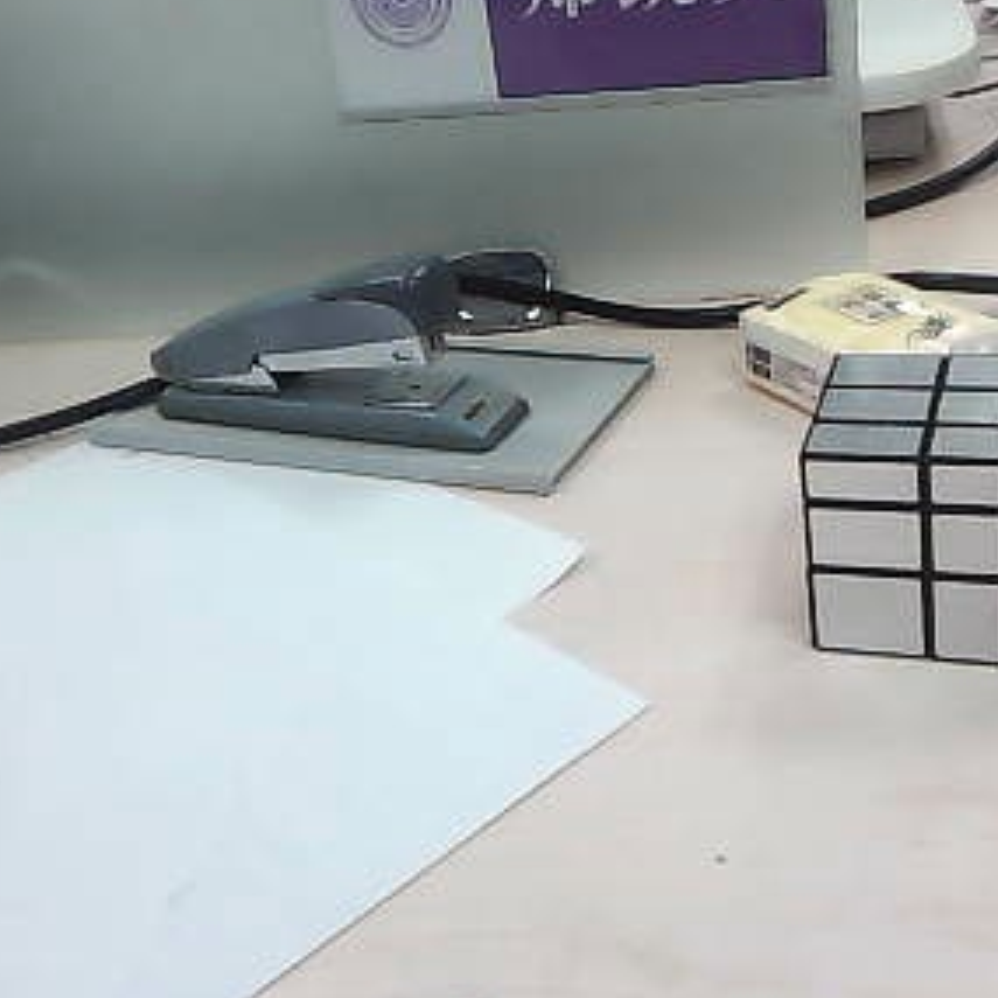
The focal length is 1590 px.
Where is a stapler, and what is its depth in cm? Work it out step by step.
Pixel: (337, 358)
Opposite edges: (335, 436), (349, 275)
Span in the image = sqrt((349 - 335)^2 + (436 - 275)^2) = 162 px
True span: about 5.5 cm
Depth = focal length * true span / span in the image = 1590 * 5.5 / 162 = 54.0 cm
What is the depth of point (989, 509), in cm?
36.8
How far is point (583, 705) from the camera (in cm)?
39.5
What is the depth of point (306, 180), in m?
0.613
